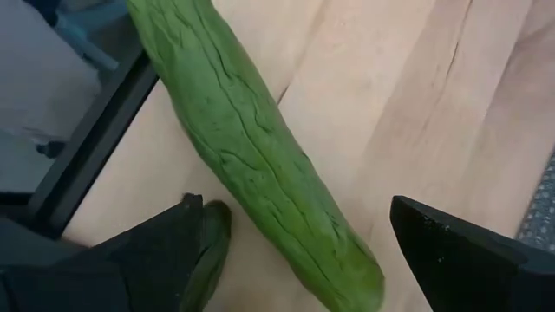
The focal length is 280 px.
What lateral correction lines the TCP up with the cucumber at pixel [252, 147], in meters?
For the cucumber at pixel [252, 147]: 0.019 m to the left.
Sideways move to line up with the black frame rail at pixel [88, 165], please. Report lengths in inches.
That's 3.6 in to the left.
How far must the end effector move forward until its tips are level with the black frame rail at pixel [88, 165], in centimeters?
1.6 cm.
